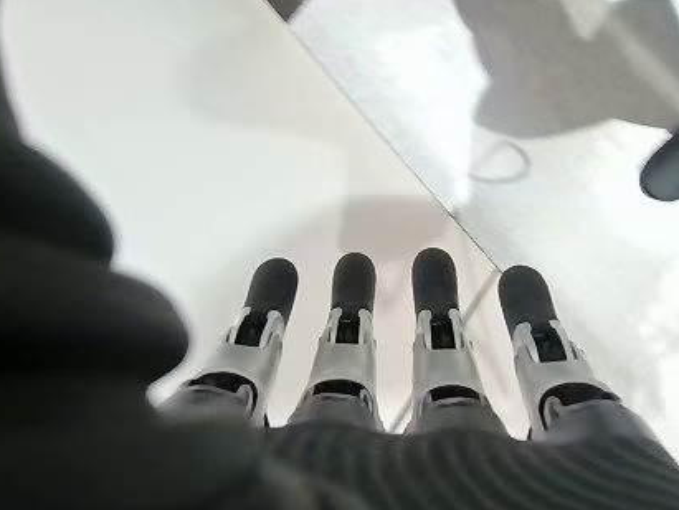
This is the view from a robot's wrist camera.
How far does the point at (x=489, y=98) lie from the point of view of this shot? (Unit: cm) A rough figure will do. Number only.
51
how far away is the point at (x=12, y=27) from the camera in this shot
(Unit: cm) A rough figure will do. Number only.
21
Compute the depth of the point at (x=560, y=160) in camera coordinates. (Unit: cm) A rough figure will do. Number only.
49
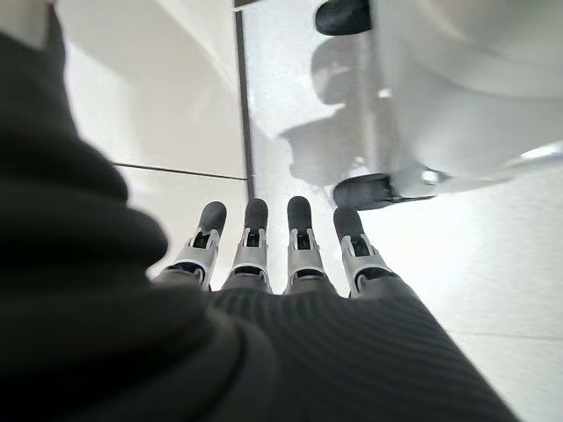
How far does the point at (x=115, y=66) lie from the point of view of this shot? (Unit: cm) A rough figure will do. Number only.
25
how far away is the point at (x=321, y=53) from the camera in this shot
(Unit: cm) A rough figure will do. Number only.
49
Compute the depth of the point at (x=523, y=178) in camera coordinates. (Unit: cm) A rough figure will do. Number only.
39
